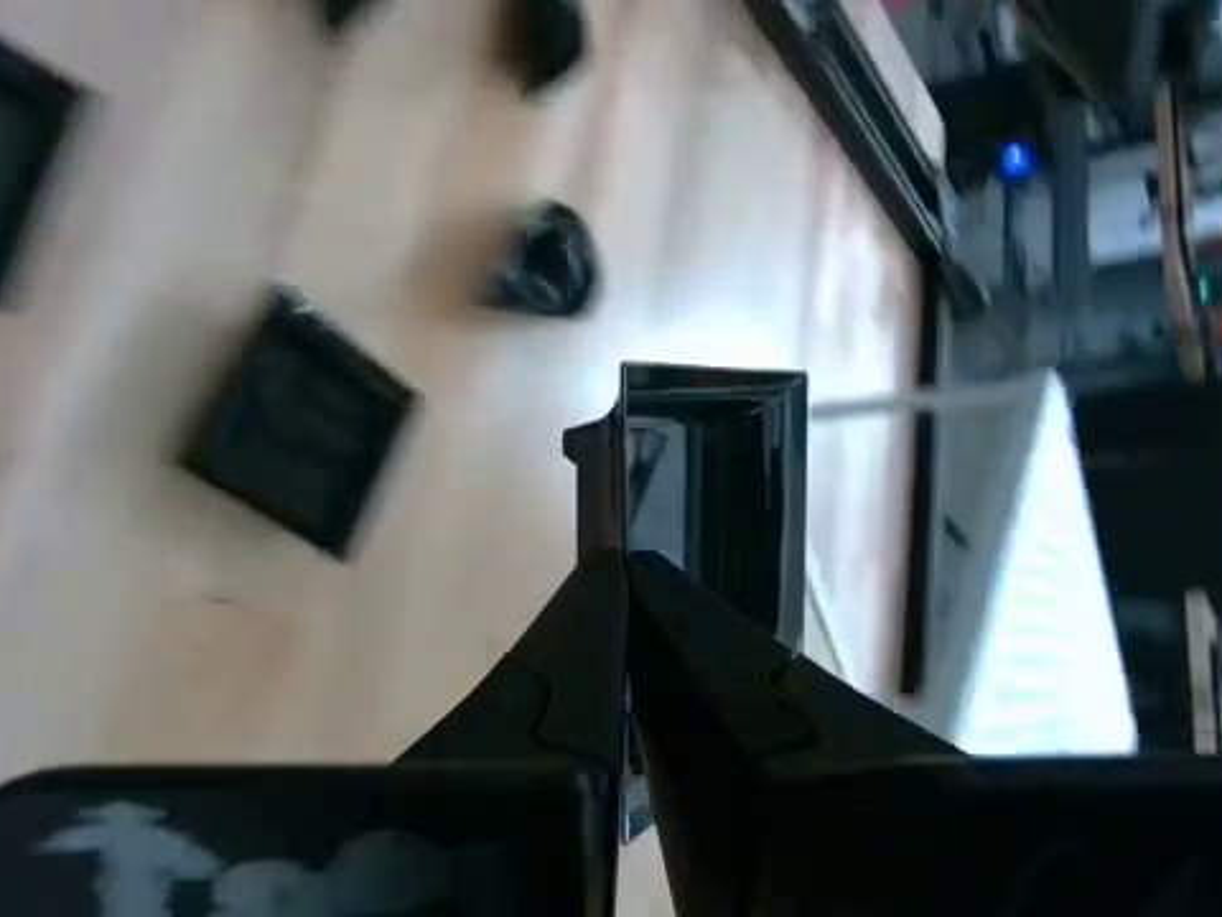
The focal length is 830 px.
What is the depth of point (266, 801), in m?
0.033
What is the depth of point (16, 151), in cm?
19.4
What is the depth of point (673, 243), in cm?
42.7
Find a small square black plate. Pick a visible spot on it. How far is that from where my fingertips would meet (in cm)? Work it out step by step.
Where the fingertips would meet: at (645, 601), depth ≈ 10.9 cm
Small square black plate: at (309, 408), depth ≈ 24.7 cm
Forward = object depth - fingertip depth = 24.7 - 10.9 = 13.8 cm
Right of the fingertips ≈ -8.7 cm
Down from the fingertips ≈ -3.4 cm
Distance = √(forward² + right² + down²) = √(13.8² + (-8.7)² + (-3.4)²) = 16.7 cm
